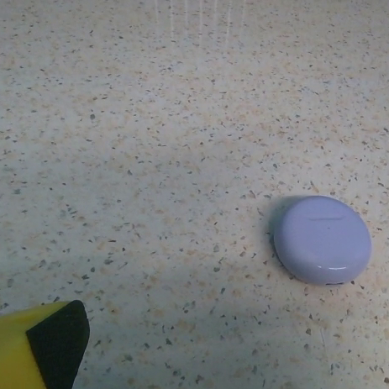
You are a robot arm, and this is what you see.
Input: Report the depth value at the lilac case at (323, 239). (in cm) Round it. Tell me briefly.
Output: The lilac case at (323, 239) appears at a camera distance of 16 centimetres.
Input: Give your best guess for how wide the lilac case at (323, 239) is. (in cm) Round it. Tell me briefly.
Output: The lilac case at (323, 239) is approximately 5 centimetres in width.
